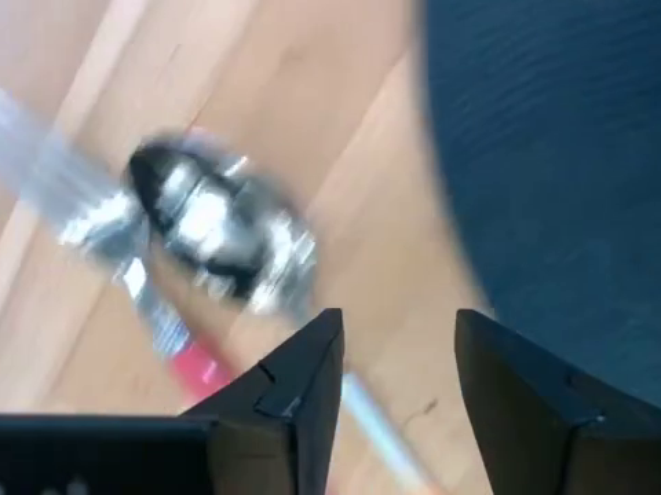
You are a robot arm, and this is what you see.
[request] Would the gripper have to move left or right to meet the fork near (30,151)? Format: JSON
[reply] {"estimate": "left"}
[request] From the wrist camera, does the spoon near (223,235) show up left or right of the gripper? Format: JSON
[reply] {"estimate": "left"}
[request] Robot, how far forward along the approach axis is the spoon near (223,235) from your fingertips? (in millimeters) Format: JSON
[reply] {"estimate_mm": 42}
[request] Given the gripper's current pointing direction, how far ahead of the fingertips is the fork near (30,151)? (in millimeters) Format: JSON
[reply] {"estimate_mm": 62}
